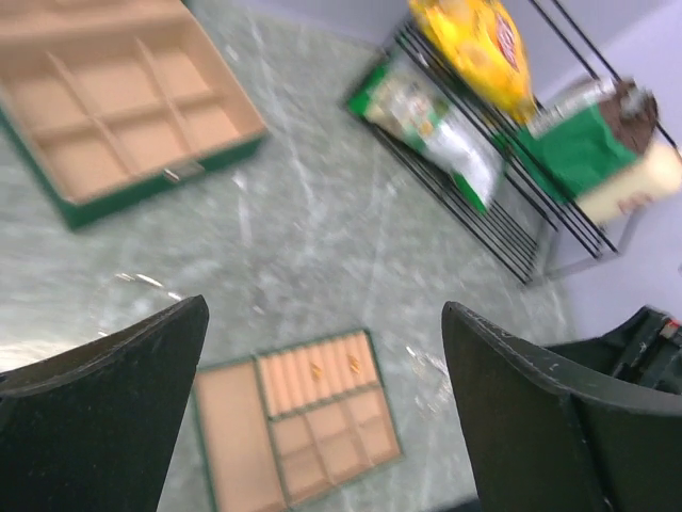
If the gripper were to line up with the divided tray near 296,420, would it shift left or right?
Left.

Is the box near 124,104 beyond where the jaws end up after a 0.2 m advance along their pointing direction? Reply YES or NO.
YES

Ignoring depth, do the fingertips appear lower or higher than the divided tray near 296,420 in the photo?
In the photo, the fingertips appear higher than the divided tray near 296,420.

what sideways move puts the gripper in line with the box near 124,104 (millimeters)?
Best guess: 246 mm to the left.

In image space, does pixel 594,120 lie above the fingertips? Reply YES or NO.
YES.

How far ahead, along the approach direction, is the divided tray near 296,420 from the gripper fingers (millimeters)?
The divided tray near 296,420: 69 mm.

